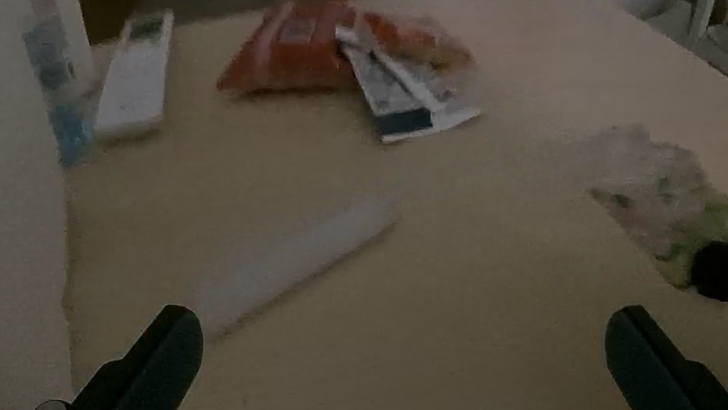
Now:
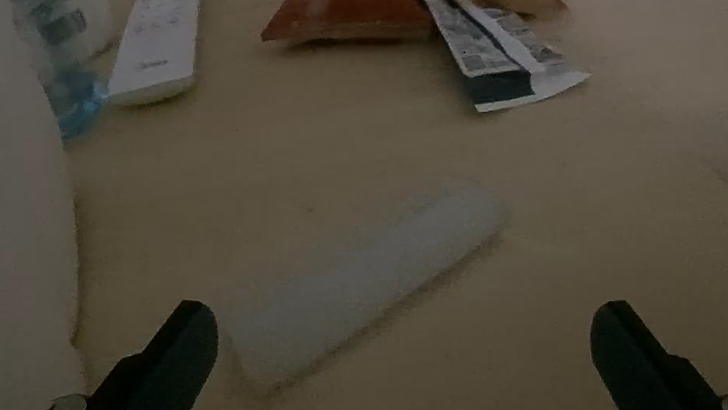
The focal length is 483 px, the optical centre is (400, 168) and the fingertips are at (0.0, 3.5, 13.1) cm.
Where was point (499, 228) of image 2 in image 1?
[391, 227]
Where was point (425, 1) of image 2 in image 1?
[348, 56]
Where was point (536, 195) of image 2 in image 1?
[424, 203]
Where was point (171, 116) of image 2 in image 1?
[144, 149]
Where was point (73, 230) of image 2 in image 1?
[64, 234]
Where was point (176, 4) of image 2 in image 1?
[148, 57]
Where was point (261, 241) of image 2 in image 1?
[210, 241]
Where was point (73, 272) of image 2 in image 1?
[63, 268]
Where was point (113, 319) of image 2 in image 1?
[95, 309]
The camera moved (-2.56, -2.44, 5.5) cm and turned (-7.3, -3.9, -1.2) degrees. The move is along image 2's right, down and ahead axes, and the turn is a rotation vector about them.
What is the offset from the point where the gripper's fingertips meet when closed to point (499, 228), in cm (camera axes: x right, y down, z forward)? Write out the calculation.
Same point in image 1: (391, 227)
Lens distortion: small
Without the rotation = (391, 227) rotated by (7.3, 3.9, 1.2) degrees = (423, 165)
Shift in x = 423 - 499 = -76 px
Pixels from centre = 423 - 400 = 23 px
Depth = (focal length * move right - pixels from centre * move ahead) / shift = (483 * (-2.56) - 23 * 5.5) / (-76) = (-1236.48 - 126.5) / (-76) = -1362.98 / (-76) = 17.9 cm
Right of the camera = (x - centre x) * depth / focal length = (499 - 400) * 17.9 / 483 = 3.7 cm
Down from the camera = (y - centre y) * depth / focal length = (228 - 168) * 17.9 / 483 = 2.2 cm
From the fingertips = (right, down, depth) - fingertips = (3.7, 2.2, 17.9) - (0.0, 3.5, 13.1) = (3.7, -1.3, 4.8) cm
Would the fingertips close on that exact spot? no
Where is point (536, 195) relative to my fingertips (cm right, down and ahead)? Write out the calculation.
Same point in image 1: (424, 203)
Lens distortion: small
Without the rotation = (424, 203) rotated by (7.3, 3.9, 1.2) degrees = (457, 142)
Shift in x = 457 - 536 = -79 px
Pixels from centre = 457 - 400 = 57 px
Depth = (focal length * move right - pixels from centre * move ahead) / shift = (483 * (-2.56) - 57 * 5.5) / (-79) = (-1236.48 - 313.5) / (-79) = -1549.98 / (-79) = 19.6 cm
Right of the camera ≈ 5.7 cm
Down from the camera ≈ 1.1 cm
From the fingertips = (right, down, depth) - fingertips = (5.7, 1.1, 19.6) - (0.0, 3.5, 13.1) = (5.7, -2.4, 6.5) cm
Would the fingertips close on that exact spot? no
